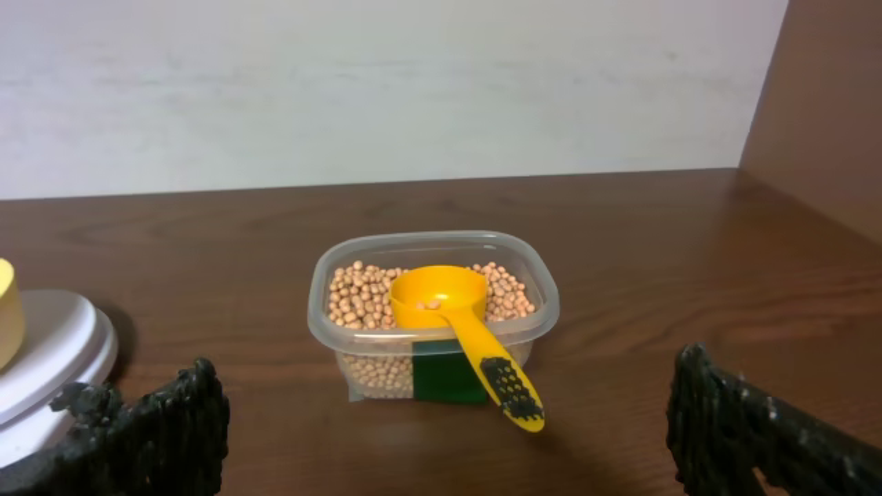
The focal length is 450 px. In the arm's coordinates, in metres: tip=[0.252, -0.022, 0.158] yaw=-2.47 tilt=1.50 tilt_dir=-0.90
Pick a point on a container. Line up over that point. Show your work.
Container: pixel (403, 350)
Going straight down, the gripper lands: below the picture
Offset right in the picture ≈ -0.021 m
Offset up in the picture ≈ 0.125 m
Picture right, in the arm's axes = (cos(yaw), sin(yaw)) = (cos(-2.47), sin(-2.47)) = (-0.783, -0.622)
Picture up, in the arm's axes = (-sin(yaw), cos(yaw)) = (0.622, -0.783)
Move = offset right * picture right + offset up * picture up = -0.021 * (-0.783, -0.622) + 0.125 * (0.622, -0.783) = (0.094, -0.085) m
Goal = tip + move = (0.252, -0.022) + (0.094, -0.085) = (0.346, -0.107) m
Length of the move = sqrt(0.094^2 + (-0.085)^2) = 0.127 m
Lined up already (within 0.02 m)? 0.127 >= 0.02, so no
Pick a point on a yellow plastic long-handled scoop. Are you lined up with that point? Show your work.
Yellow plastic long-handled scoop: pixel (438, 294)
Going straight down, the gripper lands: below the picture
Offset right in the picture ≈ -0.001 m
Offset up in the picture ≈ 0.200 m
Picture right, in the arm's axes = (cos(yaw), sin(yaw)) = (cos(-2.47), sin(-2.47)) = (-0.783, -0.622)
Picture up, in the arm's axes = (-sin(yaw), cos(yaw)) = (0.622, -0.783)
Move = offset right * picture right + offset up * picture up = -0.001 * (-0.783, -0.622) + 0.200 * (0.622, -0.783) = (0.125, -0.156) m
Goal = tip + move = (0.252, -0.022) + (0.125, -0.156) = (0.377, -0.178) m
Length of the move = sqrt(0.125^2 + (-0.156)^2) = 0.200 m
Lined up (within 0.02 m)? 0.200 >= 0.02, so no
